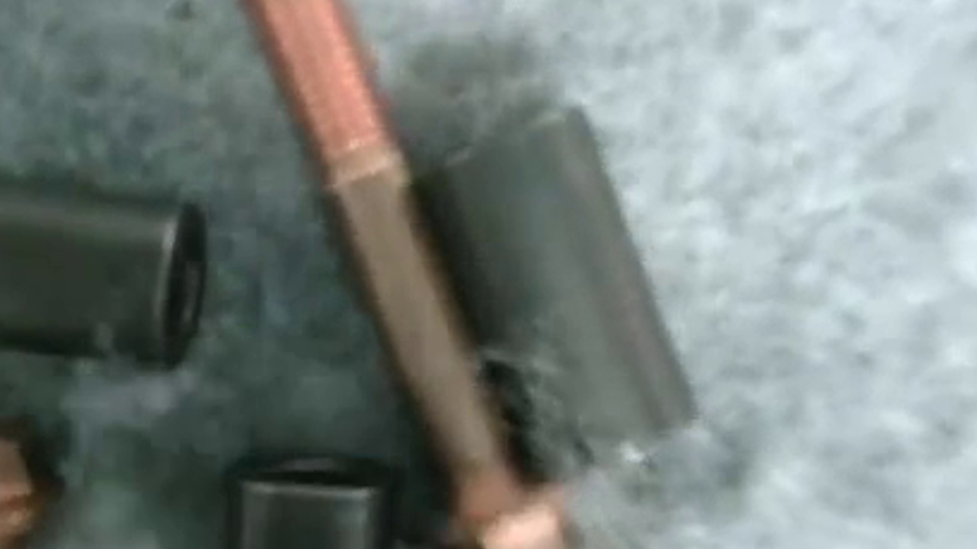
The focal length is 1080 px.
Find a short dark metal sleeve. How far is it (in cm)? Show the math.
Position in the image: (32, 264)
Endpoints: (6, 347), (27, 180)
Size in pixels = √((27 - 6)² + (347 - 180)²) = 168 px
True size ≈ 1.7 cm
Depth = focal length · true size / size in pixels = 1080 · 1.7 / 168 = 10.9 cm
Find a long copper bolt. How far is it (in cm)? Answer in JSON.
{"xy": [511, 521], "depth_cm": 10.8}
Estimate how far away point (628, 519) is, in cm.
12.0
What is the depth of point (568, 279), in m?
0.104
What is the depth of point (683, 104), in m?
0.112
